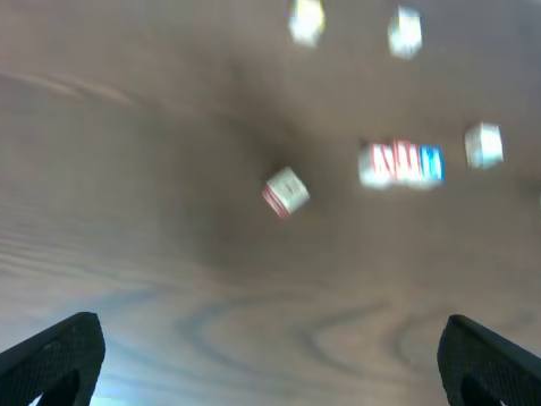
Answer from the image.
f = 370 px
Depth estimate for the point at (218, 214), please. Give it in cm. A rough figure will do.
About 37 centimetres

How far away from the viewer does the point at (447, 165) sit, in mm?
About 459 millimetres

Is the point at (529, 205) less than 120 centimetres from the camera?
Yes

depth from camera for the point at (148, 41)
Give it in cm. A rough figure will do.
About 40 centimetres

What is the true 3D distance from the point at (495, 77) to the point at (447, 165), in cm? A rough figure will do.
About 18 centimetres

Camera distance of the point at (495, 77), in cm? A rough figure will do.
About 53 centimetres

